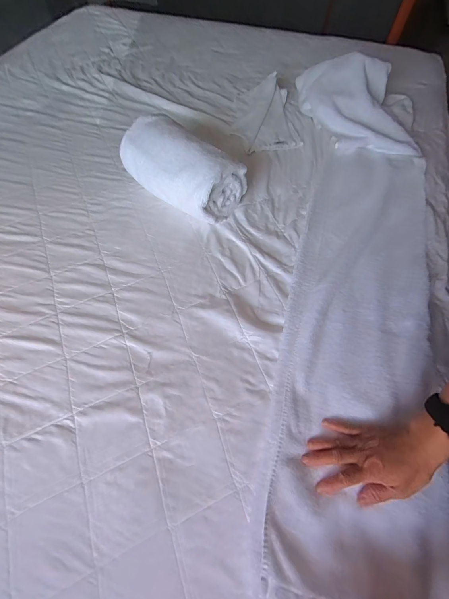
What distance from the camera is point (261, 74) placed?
3.256ft

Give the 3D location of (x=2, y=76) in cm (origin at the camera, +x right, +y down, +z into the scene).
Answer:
(-77.5, -77.8, 96.0)

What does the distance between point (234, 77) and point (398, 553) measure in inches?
50.53

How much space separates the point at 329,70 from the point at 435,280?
67.1cm

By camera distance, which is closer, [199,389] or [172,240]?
[199,389]

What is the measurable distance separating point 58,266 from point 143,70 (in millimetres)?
861

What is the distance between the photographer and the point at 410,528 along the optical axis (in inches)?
14.13

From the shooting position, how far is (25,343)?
493 millimetres

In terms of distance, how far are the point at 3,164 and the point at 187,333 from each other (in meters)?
0.709

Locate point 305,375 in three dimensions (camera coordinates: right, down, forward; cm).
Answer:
(13.3, 12.4, 45.1)

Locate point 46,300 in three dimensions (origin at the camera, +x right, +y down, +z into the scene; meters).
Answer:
(-0.349, 0.003, 0.540)

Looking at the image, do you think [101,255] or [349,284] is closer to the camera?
[349,284]

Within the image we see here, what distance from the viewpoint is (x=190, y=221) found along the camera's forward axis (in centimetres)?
64.7

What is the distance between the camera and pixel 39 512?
0.383 metres

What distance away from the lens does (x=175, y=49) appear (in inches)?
41.92

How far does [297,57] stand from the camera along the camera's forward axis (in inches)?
39.98

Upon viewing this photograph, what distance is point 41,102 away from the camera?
88.4cm

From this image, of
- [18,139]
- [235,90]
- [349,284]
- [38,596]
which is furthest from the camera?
[235,90]

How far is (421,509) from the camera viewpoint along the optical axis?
36.6 centimetres

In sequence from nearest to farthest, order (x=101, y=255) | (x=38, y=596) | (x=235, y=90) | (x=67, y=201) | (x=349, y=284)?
(x=38, y=596) → (x=349, y=284) → (x=101, y=255) → (x=67, y=201) → (x=235, y=90)

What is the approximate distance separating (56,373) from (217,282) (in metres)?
0.331

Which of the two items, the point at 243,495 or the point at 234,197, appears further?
the point at 234,197

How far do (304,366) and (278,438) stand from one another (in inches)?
4.66
